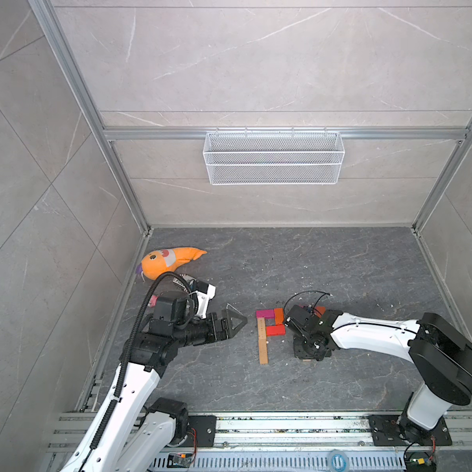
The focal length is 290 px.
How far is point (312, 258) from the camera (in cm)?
112.6
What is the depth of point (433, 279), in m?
1.09
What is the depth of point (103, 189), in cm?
97.2
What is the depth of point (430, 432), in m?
0.63
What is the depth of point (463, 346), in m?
0.48
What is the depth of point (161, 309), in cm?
56.9
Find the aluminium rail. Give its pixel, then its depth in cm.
(235, 431), 76.2 cm
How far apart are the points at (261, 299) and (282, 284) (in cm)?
10.1
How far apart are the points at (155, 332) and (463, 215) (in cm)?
104.7
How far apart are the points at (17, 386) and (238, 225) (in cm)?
84.6
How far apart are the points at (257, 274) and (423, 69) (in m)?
0.81
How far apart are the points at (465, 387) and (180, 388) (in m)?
0.70
